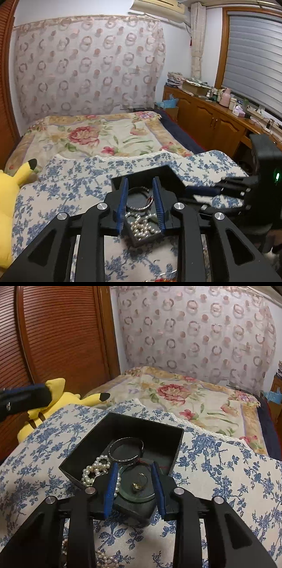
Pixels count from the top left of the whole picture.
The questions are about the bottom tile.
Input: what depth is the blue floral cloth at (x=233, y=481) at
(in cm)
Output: 16.5 cm from the camera.
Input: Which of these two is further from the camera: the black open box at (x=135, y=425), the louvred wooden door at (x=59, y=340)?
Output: That's the louvred wooden door.
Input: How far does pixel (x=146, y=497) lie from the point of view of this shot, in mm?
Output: 163 mm, roughly.
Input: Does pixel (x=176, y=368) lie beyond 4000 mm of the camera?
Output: no
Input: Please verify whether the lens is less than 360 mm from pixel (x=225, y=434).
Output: no
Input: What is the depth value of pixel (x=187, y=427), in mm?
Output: About 653 mm from the camera.
